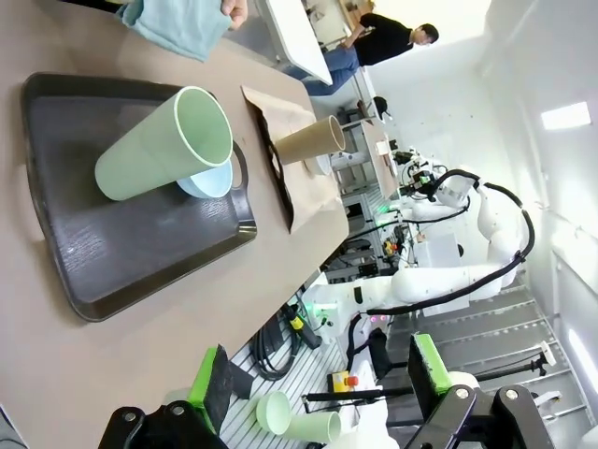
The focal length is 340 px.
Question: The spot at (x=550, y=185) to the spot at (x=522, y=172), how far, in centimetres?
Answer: 63.8 cm

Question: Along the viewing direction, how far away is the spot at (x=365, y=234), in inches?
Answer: 96.5 in

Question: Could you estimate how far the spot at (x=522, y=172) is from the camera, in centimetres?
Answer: 434.9 cm

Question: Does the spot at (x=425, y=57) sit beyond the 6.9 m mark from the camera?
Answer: No

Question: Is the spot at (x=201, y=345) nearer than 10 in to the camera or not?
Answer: No

